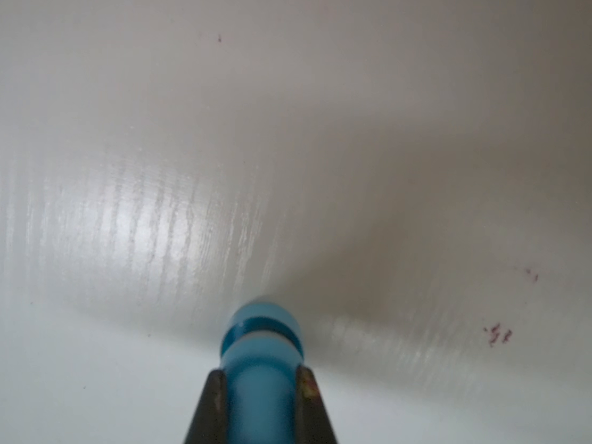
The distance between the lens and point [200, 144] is 10.3 centimetres.
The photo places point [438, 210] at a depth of 11.4 centimetres.
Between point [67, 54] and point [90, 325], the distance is 8.1 centimetres.
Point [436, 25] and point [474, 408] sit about 11.6 centimetres from each other.
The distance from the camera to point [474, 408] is 13.4 centimetres.
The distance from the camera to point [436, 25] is 9.8 centimetres.
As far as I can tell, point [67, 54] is 9.2 centimetres from the camera.
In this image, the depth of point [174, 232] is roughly 11.0 centimetres.
